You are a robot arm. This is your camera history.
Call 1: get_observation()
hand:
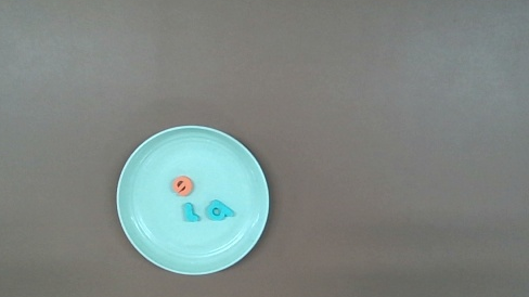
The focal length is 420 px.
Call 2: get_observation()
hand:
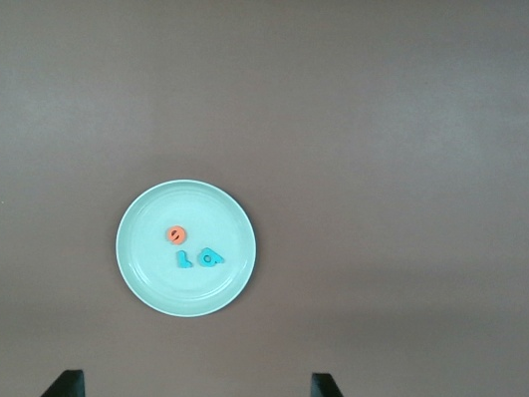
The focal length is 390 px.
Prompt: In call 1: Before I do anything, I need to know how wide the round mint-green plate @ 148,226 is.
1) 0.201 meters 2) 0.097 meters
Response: 1)

